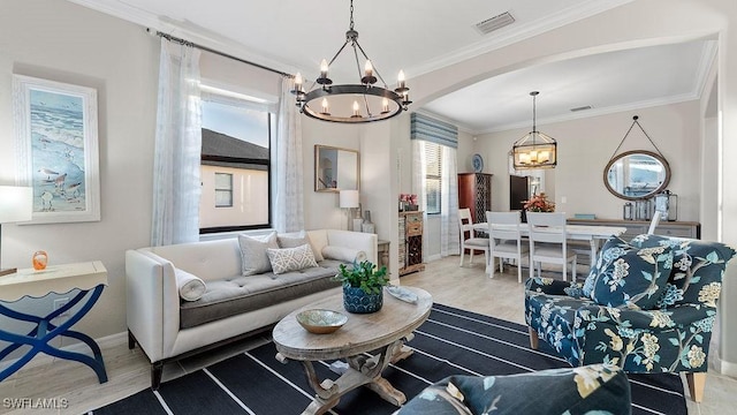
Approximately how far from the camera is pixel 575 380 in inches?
22.0

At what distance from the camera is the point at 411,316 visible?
202cm

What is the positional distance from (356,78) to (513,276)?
369 cm

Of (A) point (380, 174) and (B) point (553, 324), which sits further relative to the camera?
(A) point (380, 174)

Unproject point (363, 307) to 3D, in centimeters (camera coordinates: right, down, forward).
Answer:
(-3, 63, 206)

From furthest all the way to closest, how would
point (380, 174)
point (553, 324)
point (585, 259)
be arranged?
point (585, 259) > point (380, 174) > point (553, 324)

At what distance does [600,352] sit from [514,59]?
8.74ft

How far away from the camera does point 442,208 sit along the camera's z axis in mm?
6551

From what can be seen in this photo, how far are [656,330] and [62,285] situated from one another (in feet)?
11.7

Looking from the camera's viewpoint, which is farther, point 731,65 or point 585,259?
point 585,259

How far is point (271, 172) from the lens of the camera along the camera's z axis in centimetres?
393

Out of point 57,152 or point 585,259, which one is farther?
point 585,259

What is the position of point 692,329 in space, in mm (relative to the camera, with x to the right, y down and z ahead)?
(1854, 695, 1863)

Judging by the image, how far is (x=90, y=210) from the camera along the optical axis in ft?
8.53

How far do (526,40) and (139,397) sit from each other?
13.7 feet

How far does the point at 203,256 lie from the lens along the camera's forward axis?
296 cm

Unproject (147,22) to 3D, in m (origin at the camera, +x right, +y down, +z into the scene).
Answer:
(-1.93, -1.62, 2.85)

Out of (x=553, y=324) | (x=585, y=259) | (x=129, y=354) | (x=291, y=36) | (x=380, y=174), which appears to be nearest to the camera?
(x=553, y=324)

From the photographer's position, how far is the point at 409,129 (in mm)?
5855

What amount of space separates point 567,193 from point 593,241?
7.86 feet

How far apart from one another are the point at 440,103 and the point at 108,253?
4839mm

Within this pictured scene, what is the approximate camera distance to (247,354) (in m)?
2.53

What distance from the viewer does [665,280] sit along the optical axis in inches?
77.7
